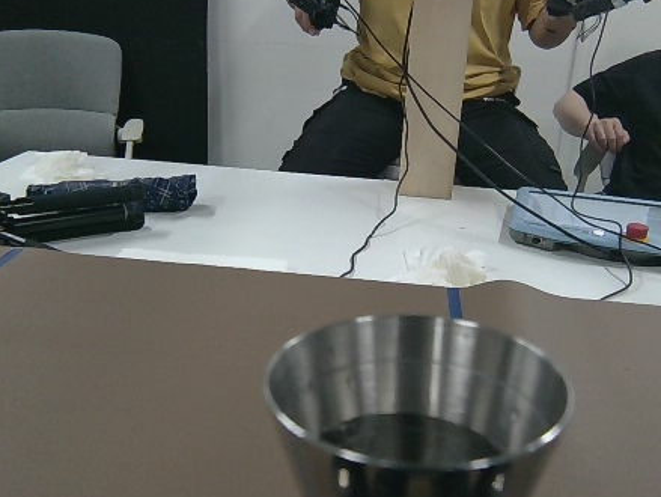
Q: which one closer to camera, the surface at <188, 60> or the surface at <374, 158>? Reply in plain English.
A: Measured from the camera, the closer of the surface at <188, 60> and the surface at <374, 158> is the surface at <374, 158>.
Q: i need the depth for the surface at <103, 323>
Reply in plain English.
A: The range from the camera to the surface at <103, 323> is 20.9 inches.
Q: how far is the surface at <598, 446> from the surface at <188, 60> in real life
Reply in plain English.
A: Measured point to point, the surface at <188, 60> and the surface at <598, 446> are 82.6 inches apart.
